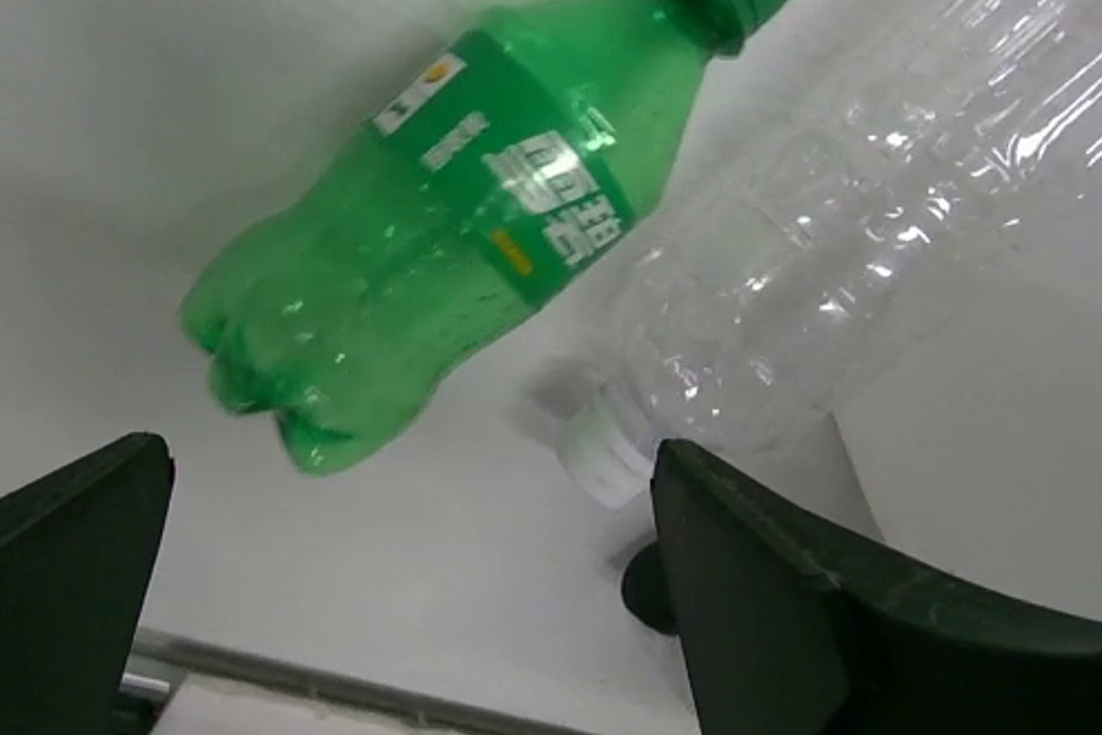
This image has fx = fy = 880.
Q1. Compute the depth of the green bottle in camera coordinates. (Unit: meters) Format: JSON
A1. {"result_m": 0.184}

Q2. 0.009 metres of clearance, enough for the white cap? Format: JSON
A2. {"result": false}

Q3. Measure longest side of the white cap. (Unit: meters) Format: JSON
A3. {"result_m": 0.028}

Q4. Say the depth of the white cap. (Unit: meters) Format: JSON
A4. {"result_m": 0.248}

